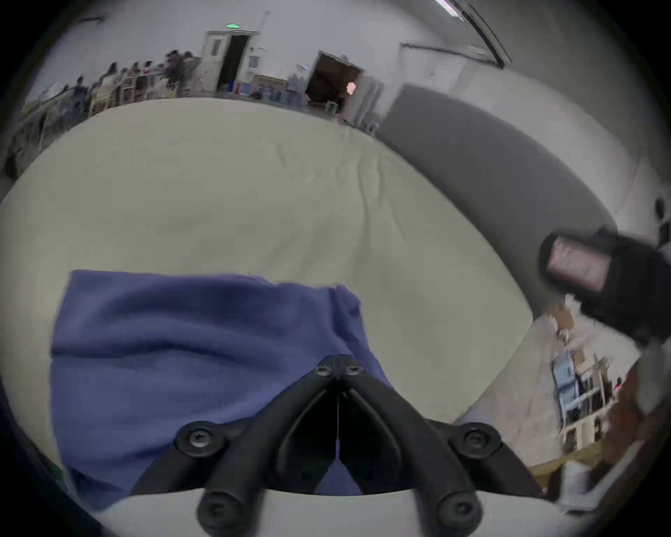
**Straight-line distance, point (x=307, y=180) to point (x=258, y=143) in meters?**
0.220

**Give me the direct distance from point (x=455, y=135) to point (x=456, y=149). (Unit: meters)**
0.090

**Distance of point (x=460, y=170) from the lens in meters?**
0.770

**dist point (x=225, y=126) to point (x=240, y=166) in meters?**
0.323

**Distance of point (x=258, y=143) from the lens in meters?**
0.441

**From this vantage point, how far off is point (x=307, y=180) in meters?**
0.391

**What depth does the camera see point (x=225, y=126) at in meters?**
0.461

